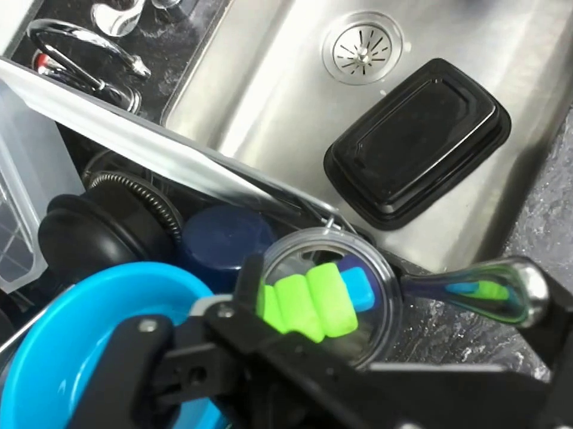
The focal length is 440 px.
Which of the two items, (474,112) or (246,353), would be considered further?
(474,112)

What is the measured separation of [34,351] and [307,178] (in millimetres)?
449

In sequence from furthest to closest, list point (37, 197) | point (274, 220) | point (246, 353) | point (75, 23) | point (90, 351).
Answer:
point (75, 23)
point (37, 197)
point (274, 220)
point (90, 351)
point (246, 353)

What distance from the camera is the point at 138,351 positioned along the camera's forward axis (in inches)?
3.85

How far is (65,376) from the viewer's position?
0.247 metres

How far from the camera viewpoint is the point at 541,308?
0.132 meters

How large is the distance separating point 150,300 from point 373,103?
0.471 meters

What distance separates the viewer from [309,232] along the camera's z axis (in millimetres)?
238

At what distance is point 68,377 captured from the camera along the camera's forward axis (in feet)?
0.815

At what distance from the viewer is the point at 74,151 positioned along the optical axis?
1.362 feet

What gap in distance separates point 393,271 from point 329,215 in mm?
52

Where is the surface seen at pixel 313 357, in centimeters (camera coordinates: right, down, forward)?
(0.6, 2.9, 8.9)

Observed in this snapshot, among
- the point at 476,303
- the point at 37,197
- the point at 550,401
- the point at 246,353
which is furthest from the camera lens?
the point at 37,197

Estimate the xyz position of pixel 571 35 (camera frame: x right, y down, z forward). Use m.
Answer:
(0.367, -0.231, 0.549)

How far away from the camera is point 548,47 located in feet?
1.836

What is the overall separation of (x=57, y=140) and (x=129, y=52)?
19.9cm

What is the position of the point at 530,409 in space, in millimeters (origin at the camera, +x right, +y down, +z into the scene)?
(46, 37, 81)

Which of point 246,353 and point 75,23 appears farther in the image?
point 75,23

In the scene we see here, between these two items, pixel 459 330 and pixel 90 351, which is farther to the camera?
pixel 459 330

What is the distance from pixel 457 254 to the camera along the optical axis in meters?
0.534

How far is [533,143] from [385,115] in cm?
18.4

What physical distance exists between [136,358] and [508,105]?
59.1cm

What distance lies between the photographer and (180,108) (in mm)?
553
